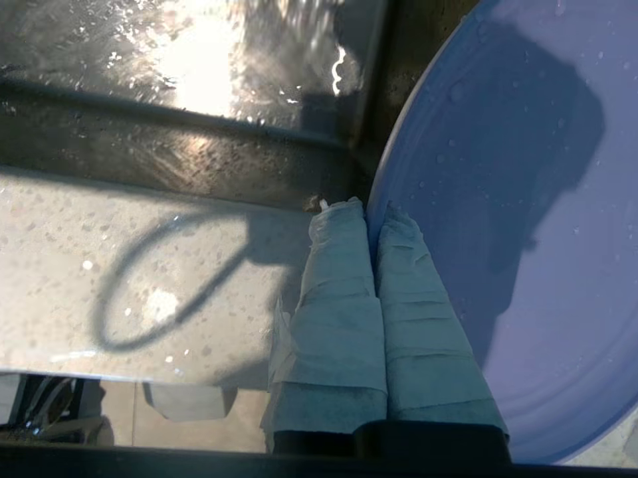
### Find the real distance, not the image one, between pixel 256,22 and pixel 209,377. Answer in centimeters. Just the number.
29.6

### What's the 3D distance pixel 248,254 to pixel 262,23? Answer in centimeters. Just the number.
25.1

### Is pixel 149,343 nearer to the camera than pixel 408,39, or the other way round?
pixel 149,343

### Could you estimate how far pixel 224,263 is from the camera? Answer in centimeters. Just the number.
20.7

